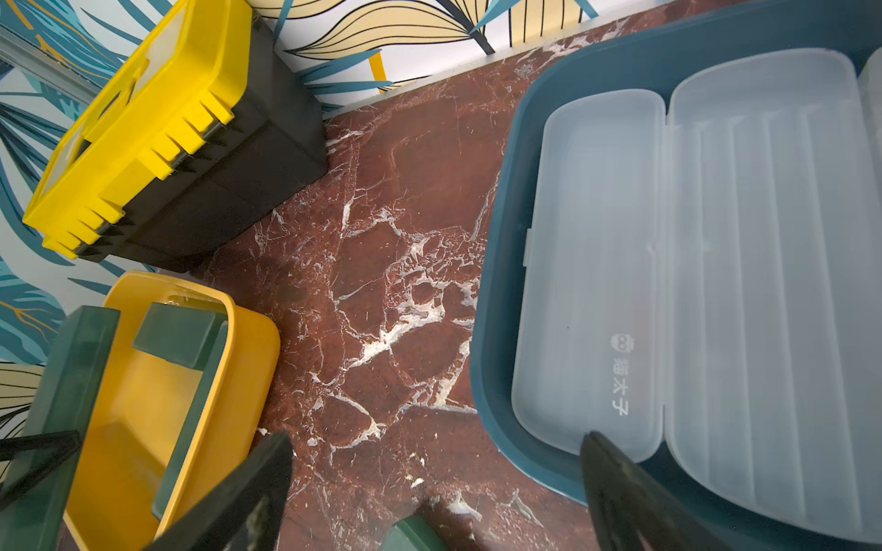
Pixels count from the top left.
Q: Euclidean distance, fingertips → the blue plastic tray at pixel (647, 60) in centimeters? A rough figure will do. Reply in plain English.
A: 25 cm, roughly.
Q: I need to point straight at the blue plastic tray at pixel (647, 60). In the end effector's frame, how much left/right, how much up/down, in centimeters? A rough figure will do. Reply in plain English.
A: Move 14 cm to the right and 11 cm up.
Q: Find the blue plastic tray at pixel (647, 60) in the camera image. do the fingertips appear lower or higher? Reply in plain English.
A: The fingertips are lower in the camera image.
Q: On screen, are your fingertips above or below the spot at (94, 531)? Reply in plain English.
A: The fingertips appear above the spot at (94, 531) in the camera image.
